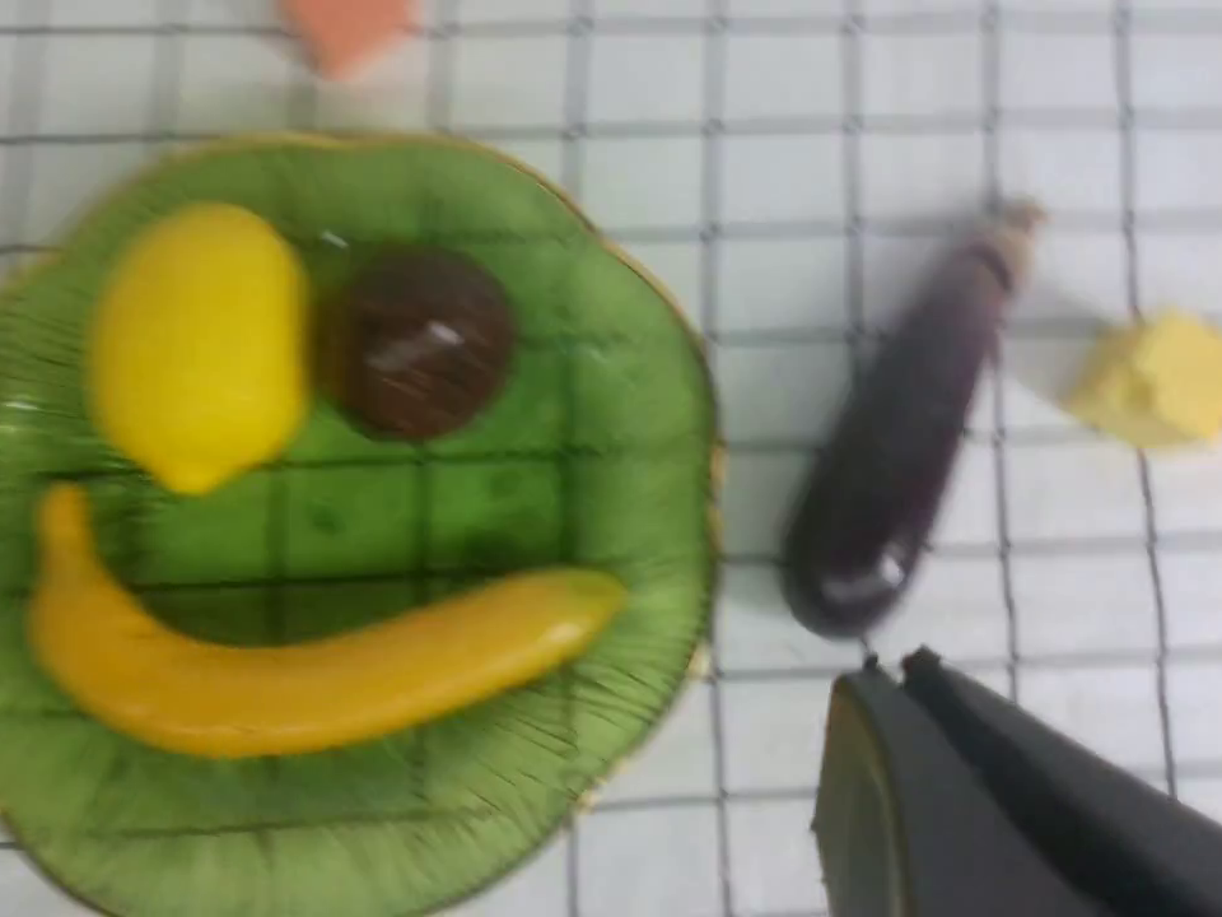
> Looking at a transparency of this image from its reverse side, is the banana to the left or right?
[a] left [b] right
b
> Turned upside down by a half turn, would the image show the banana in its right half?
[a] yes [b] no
a
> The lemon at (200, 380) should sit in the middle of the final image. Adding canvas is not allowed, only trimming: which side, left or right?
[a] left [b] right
b
